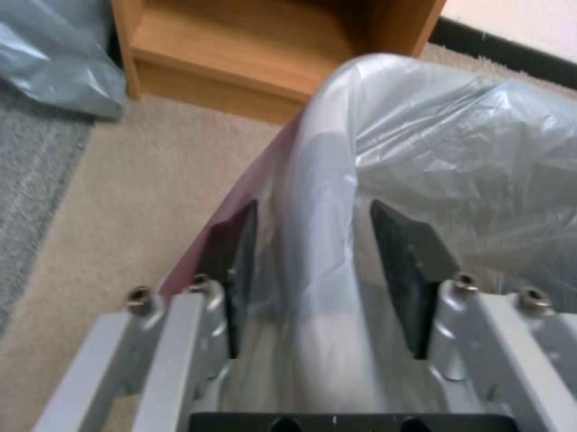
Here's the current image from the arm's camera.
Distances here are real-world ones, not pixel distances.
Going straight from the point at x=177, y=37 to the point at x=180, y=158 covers 13.3 cm.
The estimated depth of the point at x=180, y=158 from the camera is 42.1 cm.
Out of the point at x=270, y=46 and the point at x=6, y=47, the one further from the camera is the point at x=270, y=46.
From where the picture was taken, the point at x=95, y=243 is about 34.5 cm away.
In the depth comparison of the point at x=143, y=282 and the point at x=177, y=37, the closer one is the point at x=143, y=282.
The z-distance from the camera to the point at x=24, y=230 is 33.3 cm.
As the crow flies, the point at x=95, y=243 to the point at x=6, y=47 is 19.3 cm.
